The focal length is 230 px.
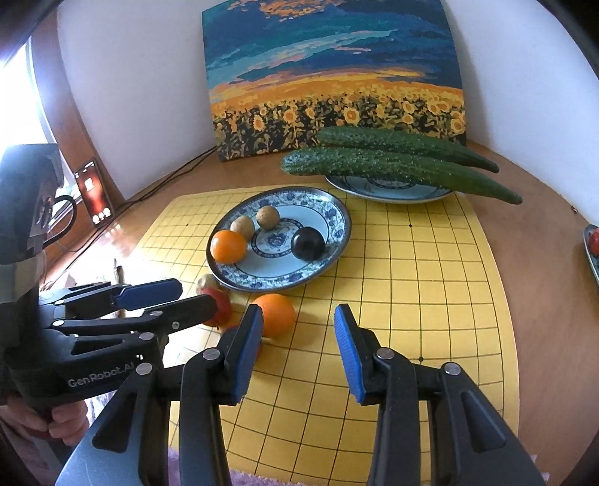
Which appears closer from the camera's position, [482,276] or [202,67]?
[482,276]

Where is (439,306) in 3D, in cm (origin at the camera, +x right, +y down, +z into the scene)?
(11.0, 4.4, 15.4)

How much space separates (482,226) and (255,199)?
0.273 m

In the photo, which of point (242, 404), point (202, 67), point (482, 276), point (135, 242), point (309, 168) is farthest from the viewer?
point (202, 67)

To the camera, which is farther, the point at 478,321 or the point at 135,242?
the point at 135,242

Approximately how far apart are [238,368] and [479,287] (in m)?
0.195

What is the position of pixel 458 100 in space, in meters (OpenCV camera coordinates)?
(0.283, -0.270, 0.273)

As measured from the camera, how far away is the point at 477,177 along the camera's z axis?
176mm

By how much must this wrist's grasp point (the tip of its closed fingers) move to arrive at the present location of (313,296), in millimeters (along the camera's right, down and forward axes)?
(9, 1, 57)

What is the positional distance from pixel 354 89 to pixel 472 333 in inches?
15.45

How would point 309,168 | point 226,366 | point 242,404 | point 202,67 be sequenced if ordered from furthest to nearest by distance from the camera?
point 202,67 → point 309,168 → point 242,404 → point 226,366

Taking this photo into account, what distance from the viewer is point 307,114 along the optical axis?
0.361 meters

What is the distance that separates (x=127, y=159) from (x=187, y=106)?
0.199 meters

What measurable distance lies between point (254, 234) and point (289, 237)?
1.64 inches

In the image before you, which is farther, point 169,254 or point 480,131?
point 480,131

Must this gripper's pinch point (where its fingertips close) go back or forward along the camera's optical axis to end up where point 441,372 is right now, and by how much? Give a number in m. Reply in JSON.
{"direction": "back", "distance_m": 0.066}

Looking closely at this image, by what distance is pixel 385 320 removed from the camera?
159 millimetres

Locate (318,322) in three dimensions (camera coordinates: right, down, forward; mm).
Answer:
(13, 55, 170)

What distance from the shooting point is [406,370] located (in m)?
0.066

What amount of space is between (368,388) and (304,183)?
0.945 ft

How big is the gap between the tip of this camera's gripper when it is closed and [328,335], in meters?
0.045

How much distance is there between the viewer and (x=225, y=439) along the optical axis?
0.377ft

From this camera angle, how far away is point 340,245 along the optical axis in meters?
0.198

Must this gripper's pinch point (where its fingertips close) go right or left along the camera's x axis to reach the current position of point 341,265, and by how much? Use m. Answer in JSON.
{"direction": "right", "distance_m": 0.035}

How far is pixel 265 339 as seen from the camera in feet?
0.550

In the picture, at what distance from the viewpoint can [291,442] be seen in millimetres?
111

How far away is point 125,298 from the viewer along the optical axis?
0.133 m
